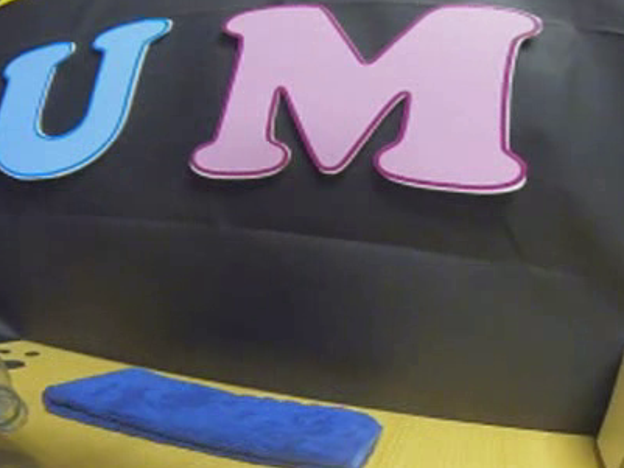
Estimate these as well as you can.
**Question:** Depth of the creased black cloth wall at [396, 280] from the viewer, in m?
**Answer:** roughly 0.564 m

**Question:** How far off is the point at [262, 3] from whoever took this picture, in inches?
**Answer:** roughly 25.7 in

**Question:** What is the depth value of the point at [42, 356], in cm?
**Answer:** roughly 70.8 cm

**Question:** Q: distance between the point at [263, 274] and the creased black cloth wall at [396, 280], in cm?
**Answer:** roughly 16.5 cm

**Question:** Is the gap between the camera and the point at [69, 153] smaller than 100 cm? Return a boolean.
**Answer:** true

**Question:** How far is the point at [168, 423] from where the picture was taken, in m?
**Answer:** roughly 0.456 m

